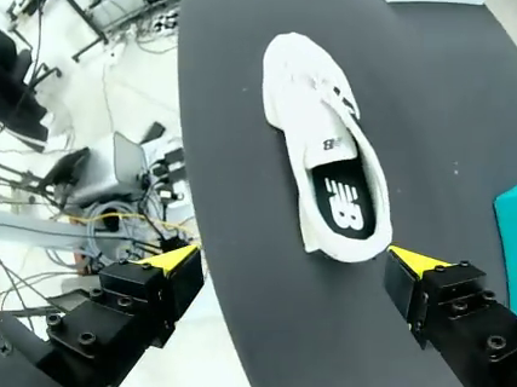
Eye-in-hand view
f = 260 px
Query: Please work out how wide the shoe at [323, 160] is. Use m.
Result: It's about 0.073 m across.
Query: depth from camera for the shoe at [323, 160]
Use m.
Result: The depth is 0.229 m.
